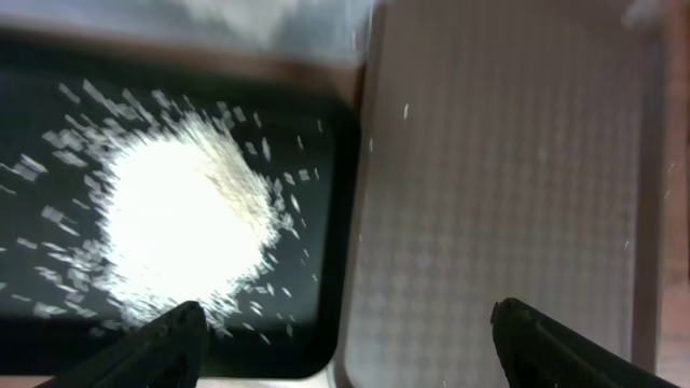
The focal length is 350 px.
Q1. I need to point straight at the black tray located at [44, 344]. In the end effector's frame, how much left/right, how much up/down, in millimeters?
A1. Go 190 mm to the left and 109 mm down.

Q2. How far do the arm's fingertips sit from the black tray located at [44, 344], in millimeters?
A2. I estimate 235 mm.

